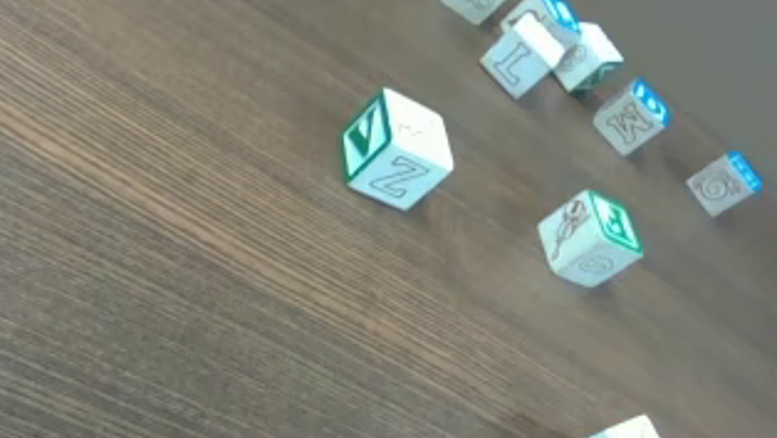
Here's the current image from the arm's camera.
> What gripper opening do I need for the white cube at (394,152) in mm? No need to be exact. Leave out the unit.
43
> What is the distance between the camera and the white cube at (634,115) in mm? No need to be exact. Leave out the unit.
484
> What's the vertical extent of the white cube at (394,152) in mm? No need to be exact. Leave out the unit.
31
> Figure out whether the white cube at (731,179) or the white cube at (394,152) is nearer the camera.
white cube at (394,152)
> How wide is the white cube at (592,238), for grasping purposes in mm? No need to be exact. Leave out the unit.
43
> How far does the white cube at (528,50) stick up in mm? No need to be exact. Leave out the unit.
29
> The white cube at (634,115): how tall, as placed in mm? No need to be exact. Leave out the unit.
30
